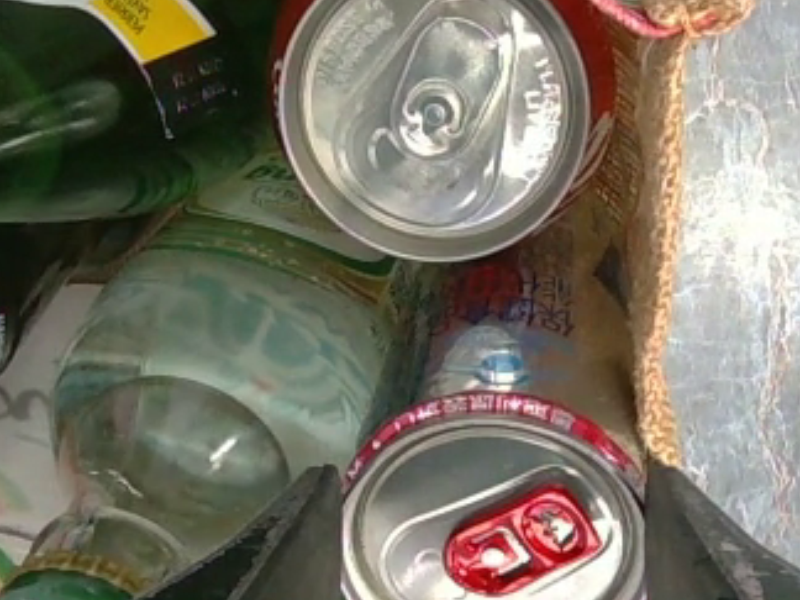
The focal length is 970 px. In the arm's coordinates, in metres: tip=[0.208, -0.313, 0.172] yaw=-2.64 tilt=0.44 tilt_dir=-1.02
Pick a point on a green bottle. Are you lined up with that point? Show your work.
Green bottle: at (1, 35)
Going straight down, the gripper lands at: (493, 478)
Offset right in the picture ≈ -0.069 m
Offset up in the picture ≈ 0.064 m
Picture right, in the arm's axes = (cos(yaw), sin(yaw)) = (cos(-2.64), sin(-2.64)) = (-0.877, -0.481)
Picture up, in the arm's axes = (-sin(yaw), cos(yaw)) = (0.481, -0.877)
Move = offset right × picture right + offset up × picture up = -0.069 × (-0.877, -0.481) + 0.064 × (0.481, -0.877) = (0.091, -0.023) m
Target = tip + move = (0.208, -0.313) + (0.091, -0.023) = (0.299, -0.336) m
Length of the move = √(0.091² + (-0.023)²) = 0.094 m
Lined up (within 0.02 m)? 0.094 ≥ 0.02, so no
